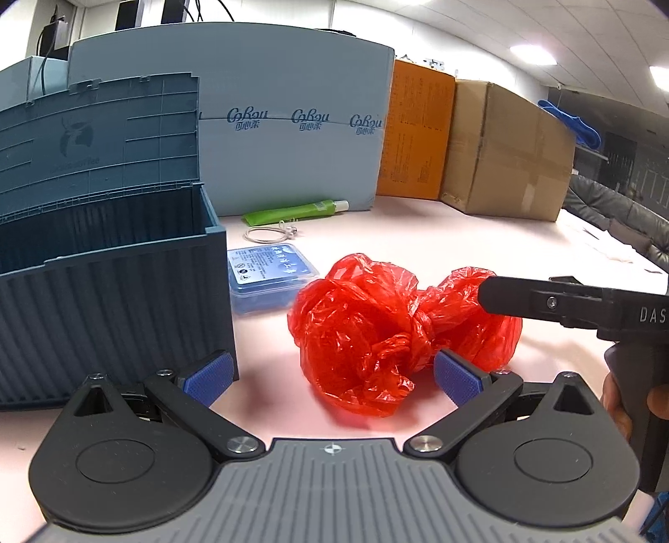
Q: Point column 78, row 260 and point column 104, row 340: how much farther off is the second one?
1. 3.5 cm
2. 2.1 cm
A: 2.
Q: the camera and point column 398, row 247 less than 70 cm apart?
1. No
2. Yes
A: 2.
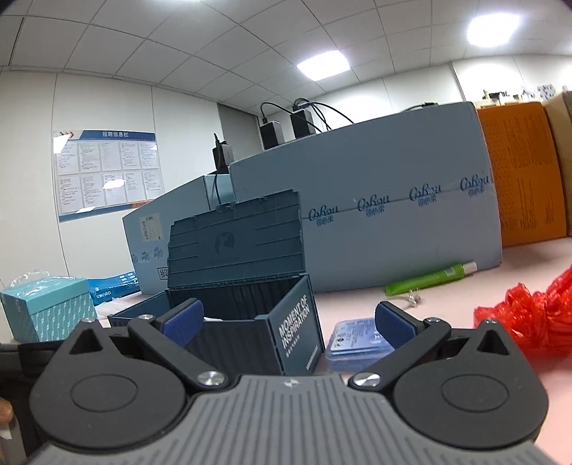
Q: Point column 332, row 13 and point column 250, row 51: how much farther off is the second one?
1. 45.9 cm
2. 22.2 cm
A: 1.
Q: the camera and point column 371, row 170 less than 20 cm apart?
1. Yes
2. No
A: 2.
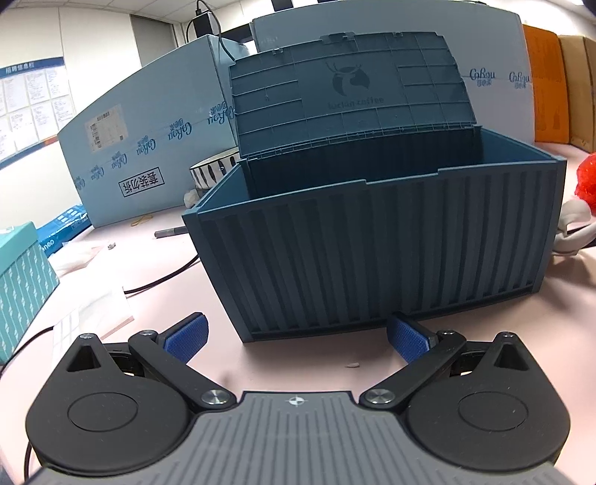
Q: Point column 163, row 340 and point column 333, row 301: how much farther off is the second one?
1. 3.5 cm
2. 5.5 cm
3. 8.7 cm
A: 2.
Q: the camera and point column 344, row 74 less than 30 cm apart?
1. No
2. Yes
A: 2.
